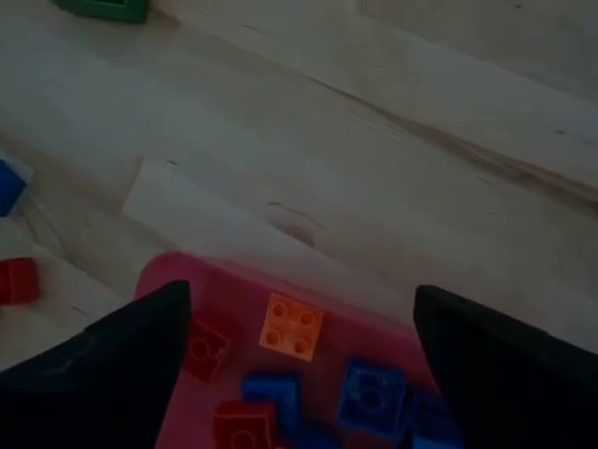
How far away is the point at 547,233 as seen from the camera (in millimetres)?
228

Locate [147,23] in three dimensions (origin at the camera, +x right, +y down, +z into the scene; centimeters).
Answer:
(-10.4, -13.9, 27.1)

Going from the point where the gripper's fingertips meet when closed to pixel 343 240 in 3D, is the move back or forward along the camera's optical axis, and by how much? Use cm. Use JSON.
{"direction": "forward", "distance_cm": 13.6}

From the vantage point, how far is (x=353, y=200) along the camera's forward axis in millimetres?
245

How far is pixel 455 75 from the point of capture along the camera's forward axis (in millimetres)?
238

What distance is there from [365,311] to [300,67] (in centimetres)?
15.3

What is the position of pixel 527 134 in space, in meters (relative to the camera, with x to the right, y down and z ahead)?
(0.125, -0.049, 0.231)

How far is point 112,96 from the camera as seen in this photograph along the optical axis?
0.274 m

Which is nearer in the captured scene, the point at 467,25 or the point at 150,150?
the point at 467,25

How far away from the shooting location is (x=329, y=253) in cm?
24.7

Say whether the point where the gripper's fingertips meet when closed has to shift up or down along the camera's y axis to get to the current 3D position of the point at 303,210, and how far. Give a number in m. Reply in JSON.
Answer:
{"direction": "up", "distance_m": 0.028}

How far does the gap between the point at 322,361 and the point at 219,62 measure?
19.9 cm

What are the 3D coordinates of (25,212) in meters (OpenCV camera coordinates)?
(-0.203, -0.009, 0.285)

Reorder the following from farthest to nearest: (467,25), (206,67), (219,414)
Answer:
(206,67)
(467,25)
(219,414)

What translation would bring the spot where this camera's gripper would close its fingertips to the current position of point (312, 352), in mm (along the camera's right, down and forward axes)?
(5, 52, 117)

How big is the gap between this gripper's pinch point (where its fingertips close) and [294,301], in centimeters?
12.1

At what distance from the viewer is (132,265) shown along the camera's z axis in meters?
0.269

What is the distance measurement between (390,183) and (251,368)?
0.464ft

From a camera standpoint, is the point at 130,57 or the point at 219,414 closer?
the point at 219,414

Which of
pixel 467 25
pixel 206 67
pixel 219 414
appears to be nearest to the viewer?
pixel 219 414

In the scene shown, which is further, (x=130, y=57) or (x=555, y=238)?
(x=130, y=57)

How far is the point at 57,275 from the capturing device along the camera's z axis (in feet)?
0.914

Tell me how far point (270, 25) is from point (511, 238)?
0.628 ft

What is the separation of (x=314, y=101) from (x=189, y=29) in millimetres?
100

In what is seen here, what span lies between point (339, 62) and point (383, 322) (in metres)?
0.157

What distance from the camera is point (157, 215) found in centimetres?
26.7

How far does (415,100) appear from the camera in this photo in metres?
0.241
